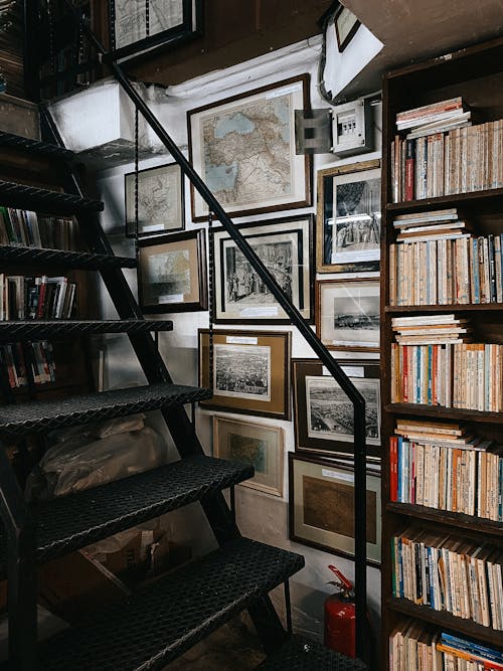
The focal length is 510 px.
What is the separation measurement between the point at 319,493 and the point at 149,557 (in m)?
0.76

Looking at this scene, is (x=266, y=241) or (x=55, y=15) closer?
(x=266, y=241)

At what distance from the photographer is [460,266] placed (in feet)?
5.16

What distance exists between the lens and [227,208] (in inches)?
91.6

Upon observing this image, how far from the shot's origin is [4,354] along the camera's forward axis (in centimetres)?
239

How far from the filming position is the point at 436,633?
1.71m

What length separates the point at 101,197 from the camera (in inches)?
114

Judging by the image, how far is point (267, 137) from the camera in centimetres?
217

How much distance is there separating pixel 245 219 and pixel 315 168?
386mm

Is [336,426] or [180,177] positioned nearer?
[336,426]

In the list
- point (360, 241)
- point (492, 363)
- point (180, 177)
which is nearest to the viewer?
point (492, 363)

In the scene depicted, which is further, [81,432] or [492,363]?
[81,432]

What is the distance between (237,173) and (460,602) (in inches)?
72.4

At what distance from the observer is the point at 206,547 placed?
249 centimetres

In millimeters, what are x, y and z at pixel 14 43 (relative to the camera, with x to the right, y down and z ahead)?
(-1264, -1557, 2725)

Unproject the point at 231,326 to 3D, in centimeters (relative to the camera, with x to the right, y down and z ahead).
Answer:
(-9, -4, 238)

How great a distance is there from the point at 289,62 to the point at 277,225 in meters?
0.64

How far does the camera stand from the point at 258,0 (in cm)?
191

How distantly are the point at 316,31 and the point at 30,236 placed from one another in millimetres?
1572

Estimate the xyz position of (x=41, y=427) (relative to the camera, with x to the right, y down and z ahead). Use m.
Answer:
(-0.56, 0.24, 1.35)

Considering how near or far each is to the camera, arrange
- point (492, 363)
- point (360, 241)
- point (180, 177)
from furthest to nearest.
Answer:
point (180, 177) > point (360, 241) > point (492, 363)

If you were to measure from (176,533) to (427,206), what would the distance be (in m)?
1.81

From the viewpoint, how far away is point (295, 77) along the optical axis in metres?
2.07
